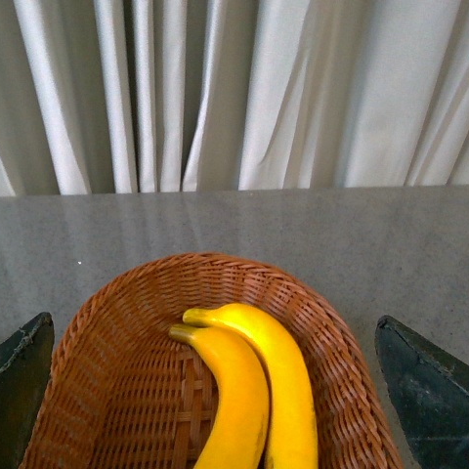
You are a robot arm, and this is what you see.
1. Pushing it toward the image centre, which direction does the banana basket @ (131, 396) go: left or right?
Right.
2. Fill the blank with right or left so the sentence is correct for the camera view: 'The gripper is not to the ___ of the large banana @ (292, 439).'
Right.
